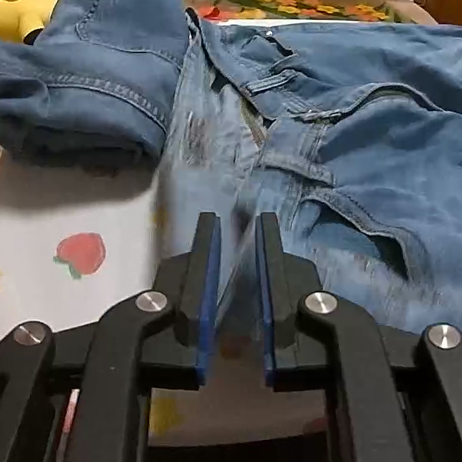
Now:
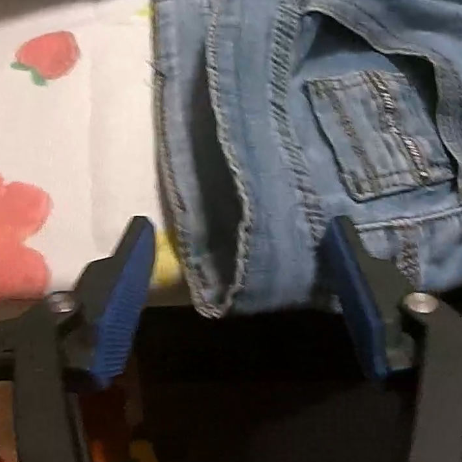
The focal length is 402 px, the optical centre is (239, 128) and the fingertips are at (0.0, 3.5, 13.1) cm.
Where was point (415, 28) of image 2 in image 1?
[395, 213]
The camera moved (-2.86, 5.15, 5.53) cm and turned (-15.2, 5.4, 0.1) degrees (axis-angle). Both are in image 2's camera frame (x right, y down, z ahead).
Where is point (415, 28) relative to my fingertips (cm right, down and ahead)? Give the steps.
Same point in image 1: (395, 213)
Lens distortion: too large to triangulate
Estimated depth: about 19.7 cm
Right of the camera: about 9.5 cm
Down from the camera: about -5.4 cm
From the fingertips = (right, down, depth) - fingertips = (9.5, -5.4, 19.7) - (0.0, 3.5, 13.1) = (9.5, -8.9, 6.6) cm
Between the fingers? no
